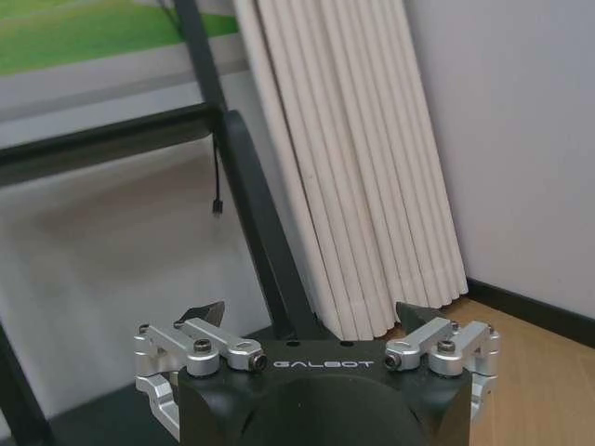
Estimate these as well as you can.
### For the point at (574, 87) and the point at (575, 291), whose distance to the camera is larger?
the point at (575, 291)

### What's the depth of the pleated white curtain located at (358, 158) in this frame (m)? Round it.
0.79 meters

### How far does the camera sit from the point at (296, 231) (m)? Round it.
0.79 meters

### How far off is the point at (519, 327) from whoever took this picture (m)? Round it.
0.77 meters

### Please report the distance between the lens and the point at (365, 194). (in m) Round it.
0.81 meters

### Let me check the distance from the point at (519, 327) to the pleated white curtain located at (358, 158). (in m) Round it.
0.50 meters

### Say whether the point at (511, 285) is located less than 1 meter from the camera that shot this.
yes

